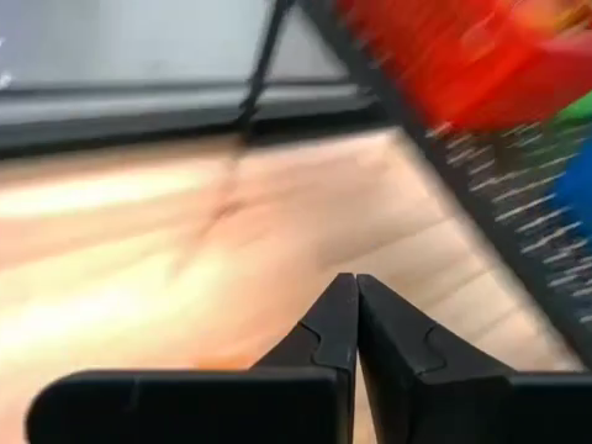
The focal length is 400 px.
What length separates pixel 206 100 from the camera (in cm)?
31.7

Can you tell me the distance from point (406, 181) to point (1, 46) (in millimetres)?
334

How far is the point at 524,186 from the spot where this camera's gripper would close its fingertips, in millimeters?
115

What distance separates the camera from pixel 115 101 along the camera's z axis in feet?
0.970

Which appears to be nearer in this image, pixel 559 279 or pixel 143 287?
pixel 559 279

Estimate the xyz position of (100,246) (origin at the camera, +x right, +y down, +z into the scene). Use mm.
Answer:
(-113, 14, 238)

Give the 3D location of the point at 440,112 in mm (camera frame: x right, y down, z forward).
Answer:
(63, -47, 170)

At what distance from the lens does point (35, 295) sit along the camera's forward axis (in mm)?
212

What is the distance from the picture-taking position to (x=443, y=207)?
0.366m

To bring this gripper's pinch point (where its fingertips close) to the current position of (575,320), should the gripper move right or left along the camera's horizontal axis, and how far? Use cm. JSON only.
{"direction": "right", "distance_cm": 8.3}

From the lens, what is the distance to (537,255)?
0.148 m

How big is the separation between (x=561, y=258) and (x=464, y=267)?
0.600ft

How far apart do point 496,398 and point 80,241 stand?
0.808ft

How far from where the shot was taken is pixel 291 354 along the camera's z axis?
0.063 meters

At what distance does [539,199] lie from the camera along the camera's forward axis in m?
0.172

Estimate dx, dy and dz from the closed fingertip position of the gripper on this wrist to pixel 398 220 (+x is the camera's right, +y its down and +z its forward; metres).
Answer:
(0.071, -0.022, 0.227)

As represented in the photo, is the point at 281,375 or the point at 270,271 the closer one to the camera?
the point at 281,375

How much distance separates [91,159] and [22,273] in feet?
0.287

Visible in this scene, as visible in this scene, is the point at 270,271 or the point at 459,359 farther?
the point at 270,271

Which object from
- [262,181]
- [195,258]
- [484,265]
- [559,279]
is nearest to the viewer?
[559,279]

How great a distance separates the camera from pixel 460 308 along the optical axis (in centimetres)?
30.2

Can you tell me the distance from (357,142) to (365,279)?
296mm

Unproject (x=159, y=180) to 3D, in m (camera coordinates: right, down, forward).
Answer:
(-0.093, -0.028, 0.278)

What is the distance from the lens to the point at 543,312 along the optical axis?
141 mm

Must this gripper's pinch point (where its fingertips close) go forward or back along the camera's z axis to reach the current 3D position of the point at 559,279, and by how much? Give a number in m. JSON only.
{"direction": "forward", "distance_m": 0.036}

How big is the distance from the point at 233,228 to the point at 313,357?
0.219 m

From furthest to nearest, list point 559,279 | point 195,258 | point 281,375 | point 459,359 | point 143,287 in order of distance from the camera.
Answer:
point 195,258, point 143,287, point 559,279, point 459,359, point 281,375
